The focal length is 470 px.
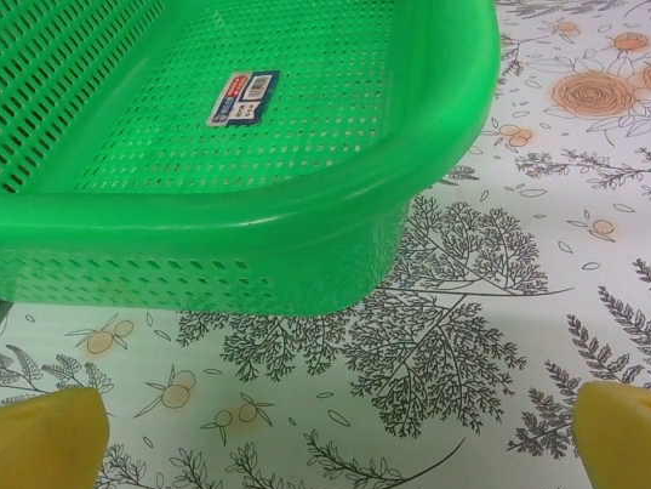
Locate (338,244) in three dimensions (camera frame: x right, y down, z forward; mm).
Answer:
(4, 0, 128)

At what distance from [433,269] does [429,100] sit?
0.098m

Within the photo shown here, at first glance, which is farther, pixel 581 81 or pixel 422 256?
pixel 581 81

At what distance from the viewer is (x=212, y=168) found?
25.3 centimetres

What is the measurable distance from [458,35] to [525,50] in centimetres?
18.8

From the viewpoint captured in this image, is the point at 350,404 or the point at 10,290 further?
the point at 10,290

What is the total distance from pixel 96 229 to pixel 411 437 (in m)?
0.115

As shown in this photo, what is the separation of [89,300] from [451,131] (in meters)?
0.161

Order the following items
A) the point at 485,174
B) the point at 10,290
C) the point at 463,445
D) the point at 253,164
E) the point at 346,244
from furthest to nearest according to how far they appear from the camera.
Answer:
1. the point at 253,164
2. the point at 485,174
3. the point at 10,290
4. the point at 463,445
5. the point at 346,244

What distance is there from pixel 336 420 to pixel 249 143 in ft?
0.518

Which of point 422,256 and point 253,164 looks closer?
point 422,256

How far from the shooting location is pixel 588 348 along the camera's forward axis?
0.532ft

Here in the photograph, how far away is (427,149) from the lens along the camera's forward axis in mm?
101

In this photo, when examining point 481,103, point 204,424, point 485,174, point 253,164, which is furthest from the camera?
point 253,164

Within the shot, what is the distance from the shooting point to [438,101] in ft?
0.353

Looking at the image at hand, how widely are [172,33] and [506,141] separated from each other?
273mm

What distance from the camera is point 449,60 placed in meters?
0.118

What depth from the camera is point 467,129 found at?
0.107 m

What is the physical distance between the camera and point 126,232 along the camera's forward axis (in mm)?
100

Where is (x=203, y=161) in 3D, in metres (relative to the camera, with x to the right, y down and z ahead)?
(-0.067, -0.045, 0.258)

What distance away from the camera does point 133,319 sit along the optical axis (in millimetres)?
207

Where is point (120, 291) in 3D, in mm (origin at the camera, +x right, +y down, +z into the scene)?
(-76, 18, 176)

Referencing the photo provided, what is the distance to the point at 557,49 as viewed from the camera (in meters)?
0.274
